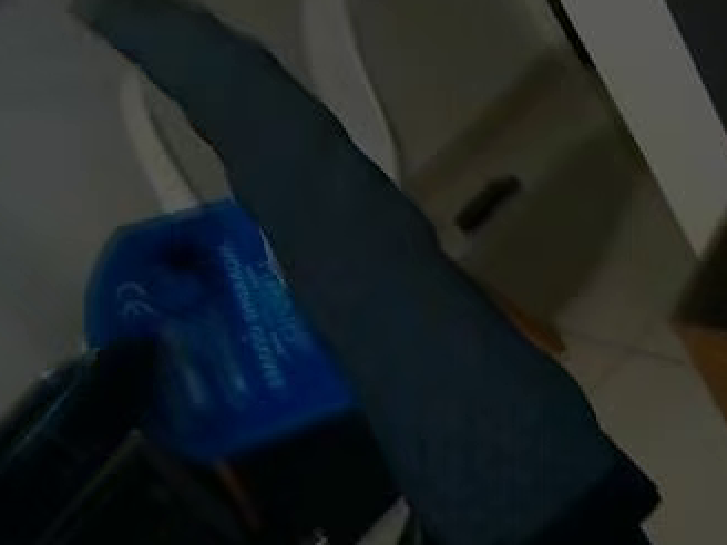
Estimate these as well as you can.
> Which is further off, pixel (69, 415) or pixel (657, 107)? Use a full sentence.
In terms of distance to the camera, between pixel (69, 415) and pixel (657, 107) the larger belongs to pixel (657, 107).
> Between pixel (657, 107) and the long dark strip near (373, 346), how far is it? In inches, please. Use a full sentence.
Pixel (657, 107) lies at a distance from the long dark strip near (373, 346) of about 38.6 inches.
> Which is the more faraway one, the long dark strip near (373, 346) or pixel (692, 56)? Use a full sentence.
Of the two, the long dark strip near (373, 346) and pixel (692, 56), the farther is pixel (692, 56).
> In this picture, how far from the camera is pixel (519, 472)? In inches, please. Use a full sentence.
The image puts pixel (519, 472) at a depth of 3.1 inches.
> Say the depth of pixel (714, 85). In inches, please. Use a full sentence.
The camera depth at pixel (714, 85) is 36.8 inches.
> What's the distance from my viewpoint to pixel (477, 302)? In inches, please. Use a full sentence.
From the look of it, pixel (477, 302) is 3.9 inches from the camera.
